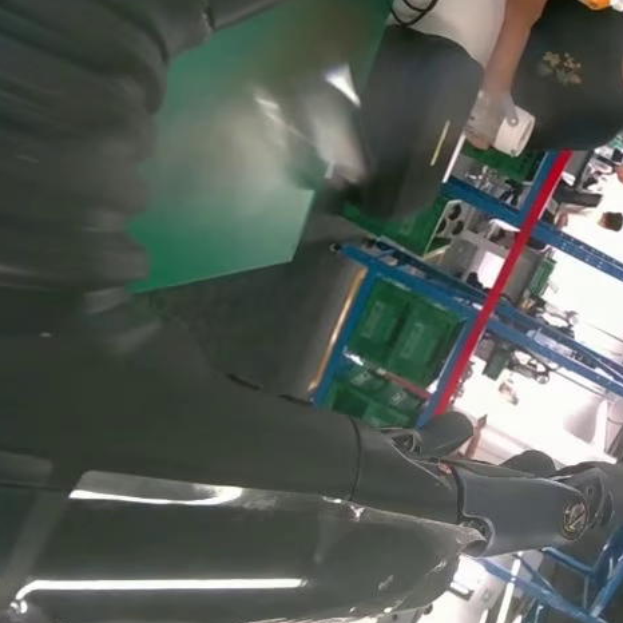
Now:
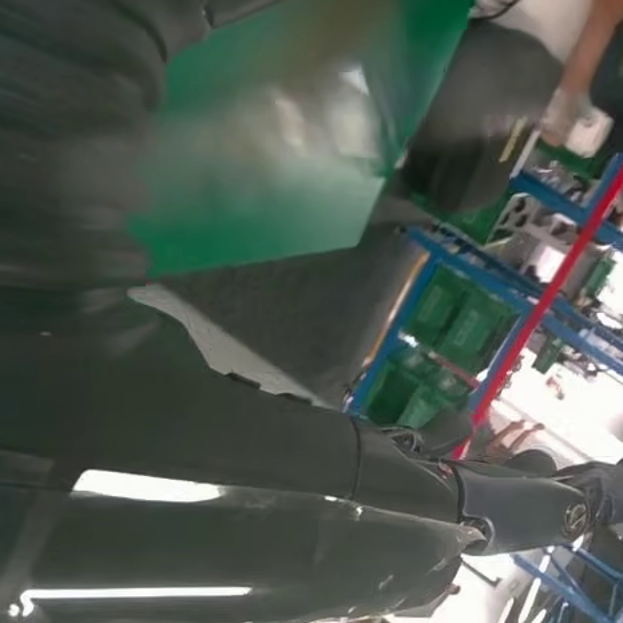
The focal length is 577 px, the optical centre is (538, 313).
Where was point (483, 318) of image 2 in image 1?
[429, 329]
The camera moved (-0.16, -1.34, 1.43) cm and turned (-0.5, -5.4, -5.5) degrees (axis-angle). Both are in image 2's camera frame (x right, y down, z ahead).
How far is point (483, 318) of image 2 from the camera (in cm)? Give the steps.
In image 1: (429, 329)
Lens distortion: small
Corrected for the turn = (429, 329) rotated by (0.5, 5.4, 5.5) degrees = (484, 316)
Disparity in y = 316 - 318 = -2 px, too small to triangulate
Depth by eye: about 259.9 cm
